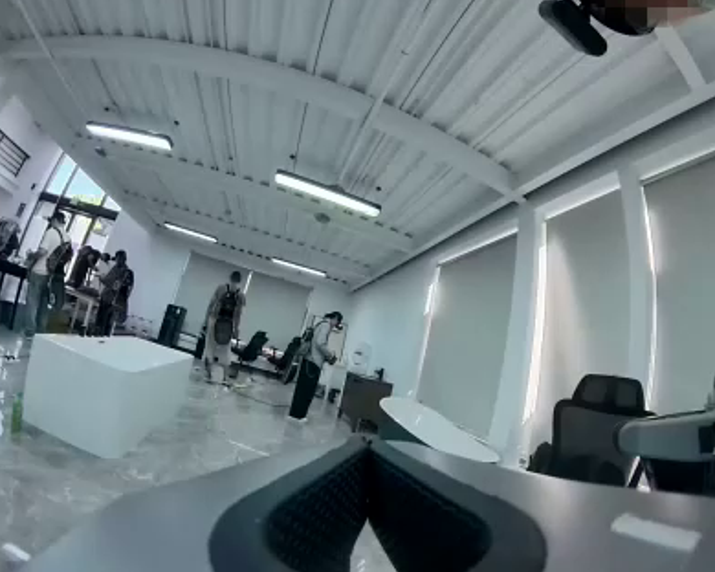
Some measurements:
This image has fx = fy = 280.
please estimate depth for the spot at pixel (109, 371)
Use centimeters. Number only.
120.1

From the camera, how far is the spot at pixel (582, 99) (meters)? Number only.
1.412

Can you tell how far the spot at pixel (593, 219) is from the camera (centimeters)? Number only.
177.3

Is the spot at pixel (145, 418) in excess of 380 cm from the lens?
no

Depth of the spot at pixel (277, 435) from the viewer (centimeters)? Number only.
255.4

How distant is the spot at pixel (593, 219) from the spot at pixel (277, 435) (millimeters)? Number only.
3497

